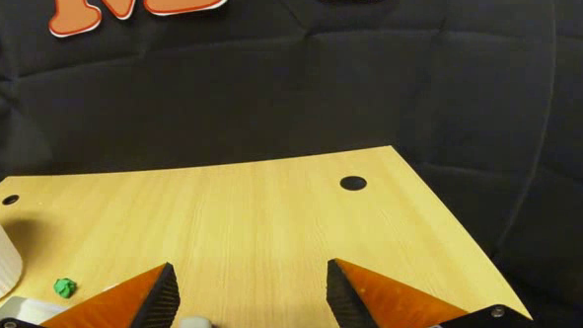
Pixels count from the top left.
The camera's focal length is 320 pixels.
What is the distance between the camera and the spot at (445,41)?
Options: 57 centimeters | 101 centimeters
Answer: 57 centimeters
For my depth test, please say which of the spot at (111,266) and the spot at (216,210) is the farther object.
Options: the spot at (111,266) | the spot at (216,210)
Answer: the spot at (216,210)
Say how far the spot at (156,206) is from the spot at (305,62).
Options: 75 centimeters | 244 centimeters | 41 centimeters | 135 centimeters
Answer: 41 centimeters
Is the spot at (211,232) in excess of 60 centimeters from the lens?
Options: No | Yes
Answer: No
What depth does the camera see the spot at (156,206) at?
Options: 33 centimeters | 54 centimeters
Answer: 54 centimeters
The spot at (305,62) — depth?
Options: 12 centimeters | 56 centimeters | 20 centimeters | 34 centimeters
Answer: 56 centimeters
